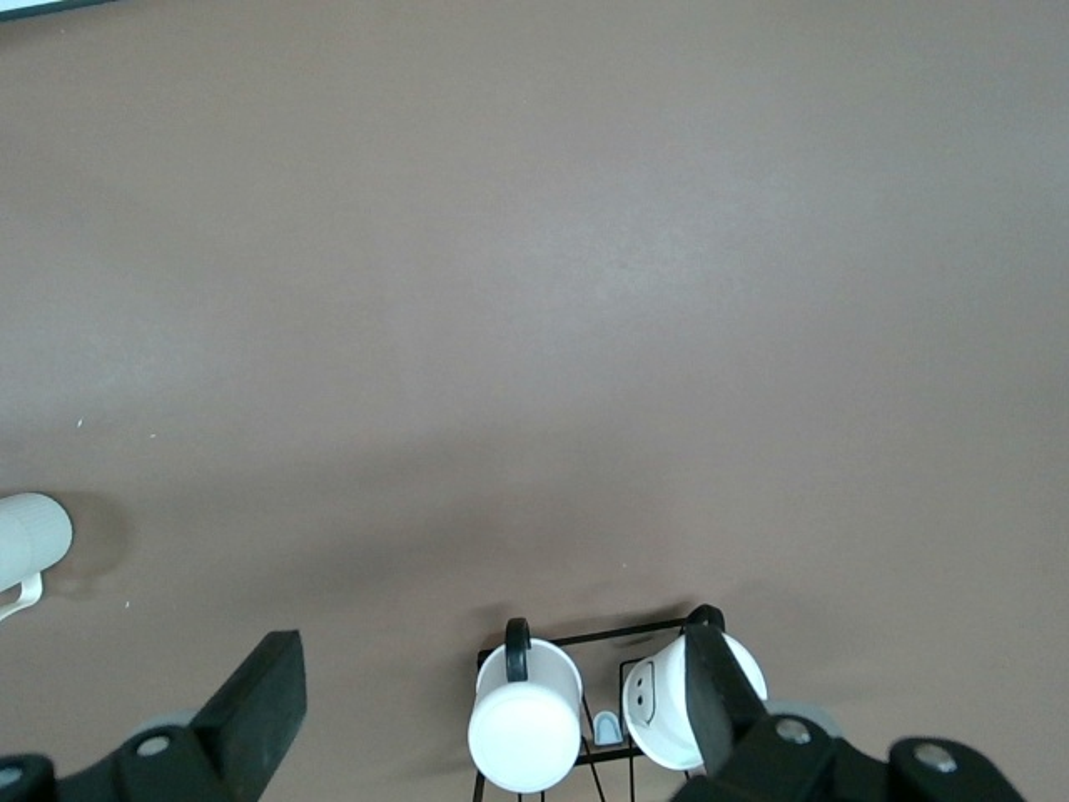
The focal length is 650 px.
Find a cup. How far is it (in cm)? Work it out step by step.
Location: (525, 736)
Edges: (476, 698), (579, 716)
Apparent span = √((579 − 476)² + (716 − 698)²) = 105 px
True span ≈ 7.9 cm
Distance = focal length × true span / apparent span = 650 × 7.9 / 105 = 48.9 cm
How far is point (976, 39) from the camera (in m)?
0.574
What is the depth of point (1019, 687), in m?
0.641
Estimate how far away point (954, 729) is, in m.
0.647
